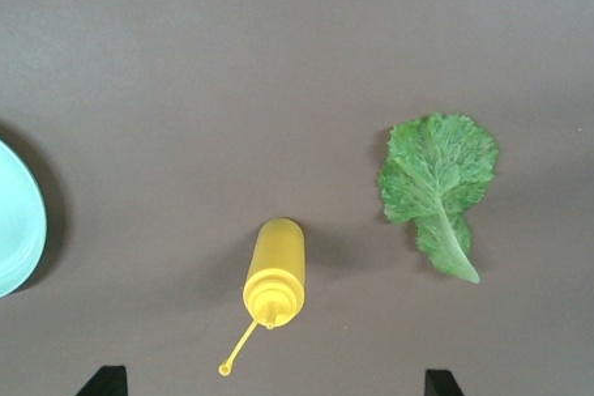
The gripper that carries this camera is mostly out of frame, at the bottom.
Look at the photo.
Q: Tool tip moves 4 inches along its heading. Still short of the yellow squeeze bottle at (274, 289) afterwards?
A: yes
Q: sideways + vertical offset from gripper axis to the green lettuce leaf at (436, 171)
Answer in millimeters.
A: 132 millimeters right and 46 millimeters up
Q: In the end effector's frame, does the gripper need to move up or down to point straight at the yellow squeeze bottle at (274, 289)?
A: down
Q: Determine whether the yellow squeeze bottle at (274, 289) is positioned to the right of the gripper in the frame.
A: no
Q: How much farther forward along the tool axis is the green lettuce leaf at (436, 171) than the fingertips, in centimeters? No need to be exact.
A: 33 centimeters
